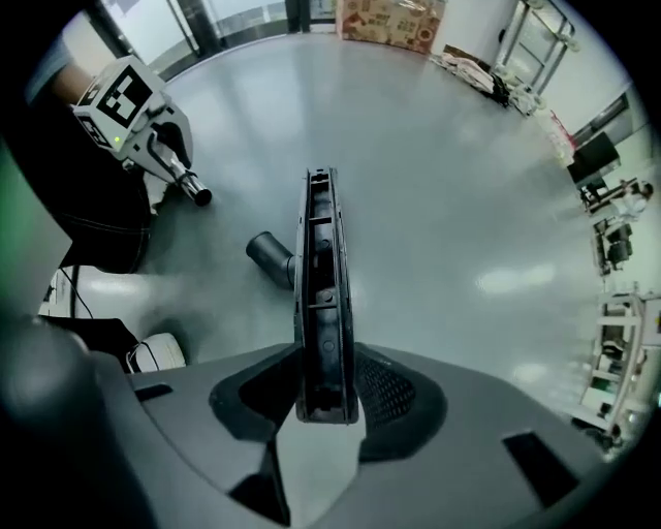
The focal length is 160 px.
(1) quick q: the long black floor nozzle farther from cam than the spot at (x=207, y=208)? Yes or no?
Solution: No
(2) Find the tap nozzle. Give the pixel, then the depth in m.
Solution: Not in frame
